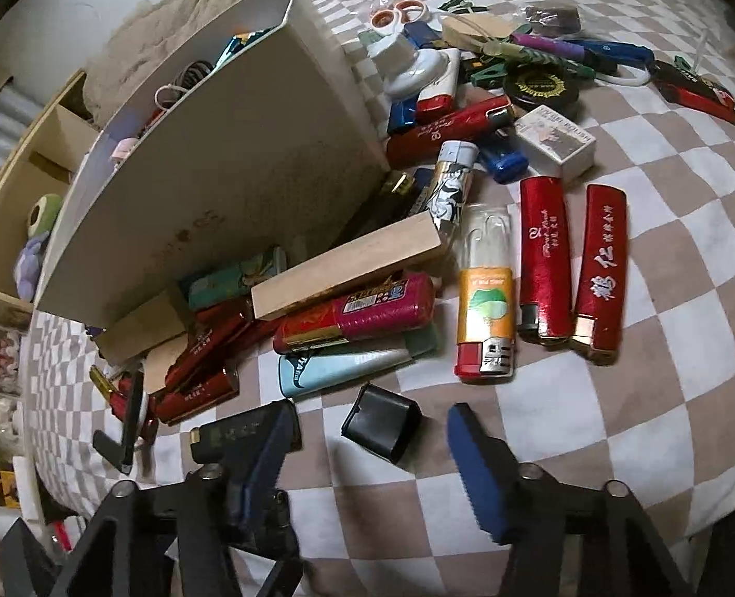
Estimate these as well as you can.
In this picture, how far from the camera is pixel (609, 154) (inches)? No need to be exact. around 5 in
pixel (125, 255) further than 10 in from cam no
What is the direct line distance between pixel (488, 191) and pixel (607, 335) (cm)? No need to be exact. around 9 cm
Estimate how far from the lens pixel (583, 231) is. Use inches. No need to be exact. around 5 in
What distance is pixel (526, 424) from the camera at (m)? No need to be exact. around 0.10 m
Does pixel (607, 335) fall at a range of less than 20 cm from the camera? yes
